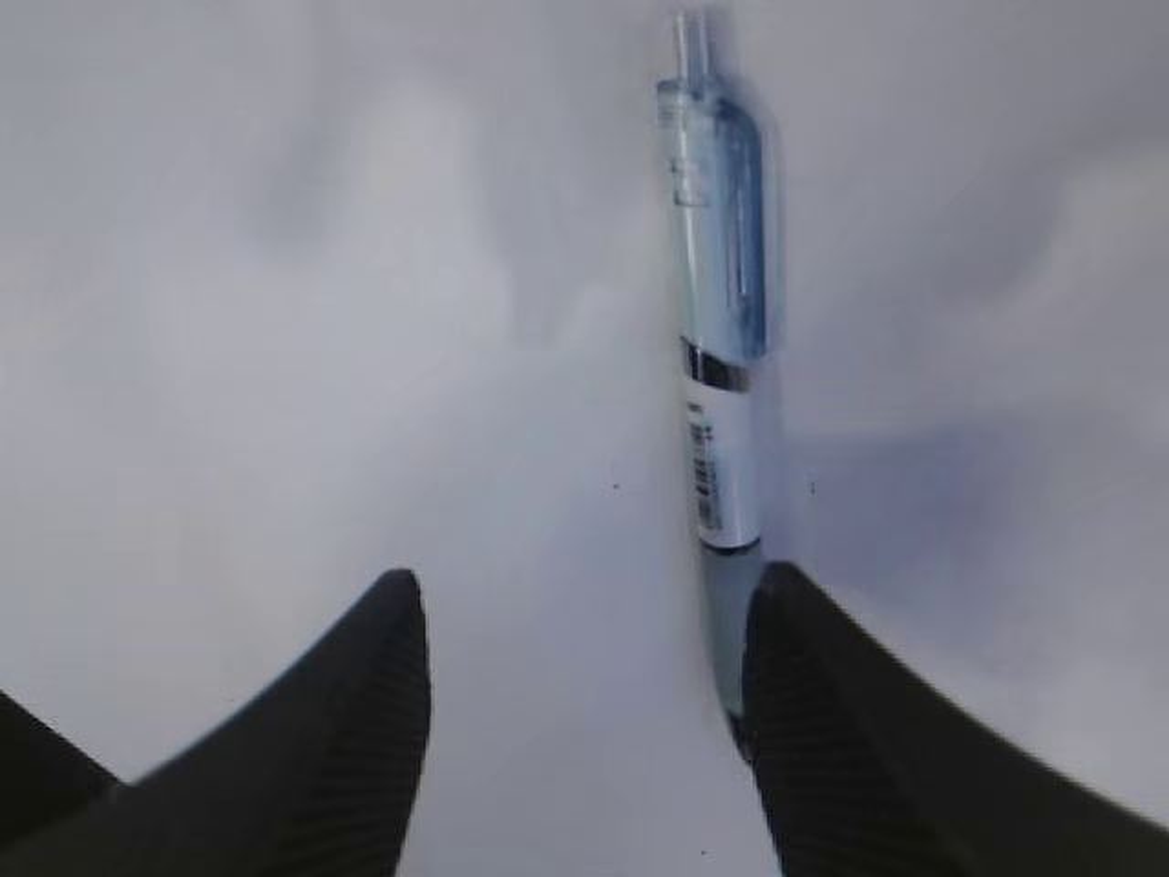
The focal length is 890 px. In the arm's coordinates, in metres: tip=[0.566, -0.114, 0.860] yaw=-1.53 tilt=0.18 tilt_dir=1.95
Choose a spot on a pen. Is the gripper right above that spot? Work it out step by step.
Pen: at (722, 391)
Spot straight below the gripper: (623, 406)
Gap right in the picture ≈ 0.018 m
Gap up in the picture ≈ 0.008 m
Picture right, in the arm's axes = (cos(yaw), sin(yaw)) = (cos(-1.53), sin(-1.53)) = (0.041, -0.999)
Picture up, in the arm's axes = (-sin(yaw), cos(yaw)) = (0.999, 0.041)
Move = gap right × picture right + gap up × picture up = 0.018 × (0.041, -0.999) + 0.008 × (0.999, 0.041) = (0.009, -0.018) m
Goal = tip + move = (0.566, -0.114) + (0.009, -0.018) = (0.575, -0.132) m
Distance to move = √(0.009² + (-0.018)²) = 0.02012 m
Lined up (within 0.02 m)? 0.02012 ≥ 0.02, so no
